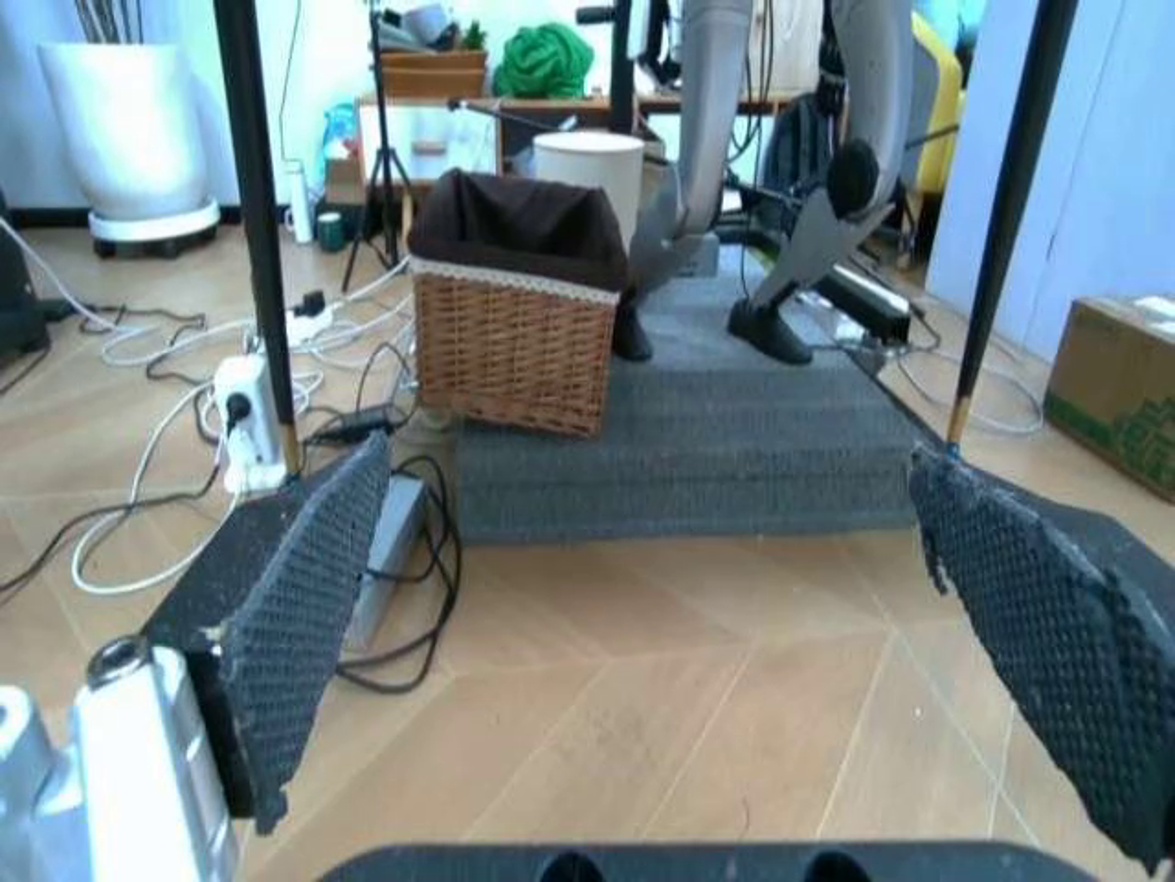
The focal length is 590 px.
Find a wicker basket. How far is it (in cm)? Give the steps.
Position in the image: (511, 344)
Endpoints: (418, 333), (606, 364)
Size in the image = sqrt((606 - 418)^2 + (364 - 333)^2) = 191 px
Actual size: about 28.5 cm
Distance = focal length * actual size / size in the image = 590 * 28.5 / 191 = 88.0 cm
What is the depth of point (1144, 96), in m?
1.30
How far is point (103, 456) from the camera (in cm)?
110.0
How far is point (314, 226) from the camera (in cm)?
223.1
